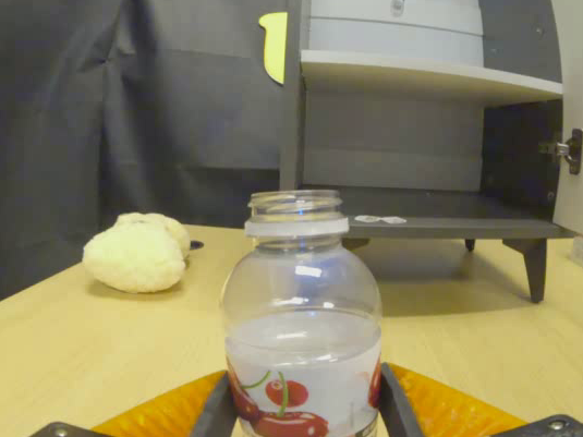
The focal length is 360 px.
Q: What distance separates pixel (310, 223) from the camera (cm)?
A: 10.9
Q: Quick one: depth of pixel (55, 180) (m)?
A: 0.667
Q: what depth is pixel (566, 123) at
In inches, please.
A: 11.5
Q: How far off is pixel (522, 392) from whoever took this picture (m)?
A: 0.216
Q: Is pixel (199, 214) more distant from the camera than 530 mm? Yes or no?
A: Yes.
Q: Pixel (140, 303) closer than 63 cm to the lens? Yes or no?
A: Yes.
